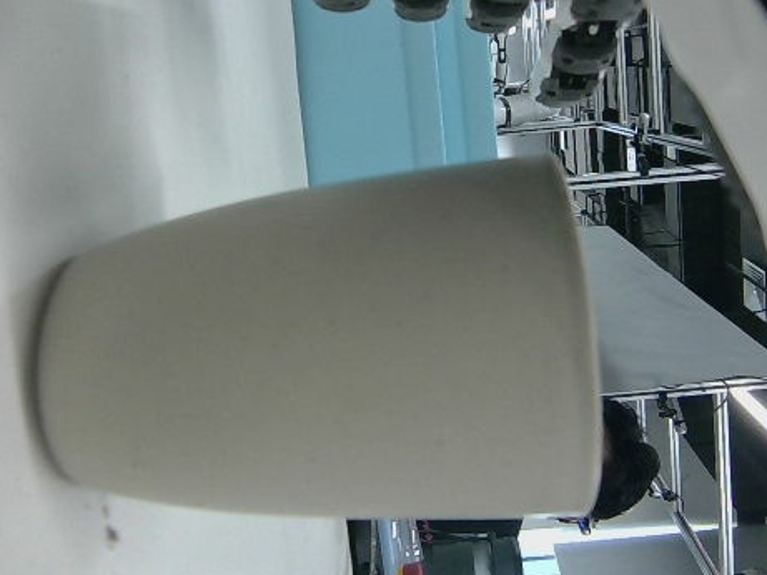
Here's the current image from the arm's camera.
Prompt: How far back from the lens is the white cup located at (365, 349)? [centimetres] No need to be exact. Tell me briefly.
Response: Measured from the camera, the white cup located at (365, 349) is 13cm away.

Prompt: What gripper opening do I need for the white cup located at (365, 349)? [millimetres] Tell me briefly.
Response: The estimated width of the white cup located at (365, 349) is 61mm.

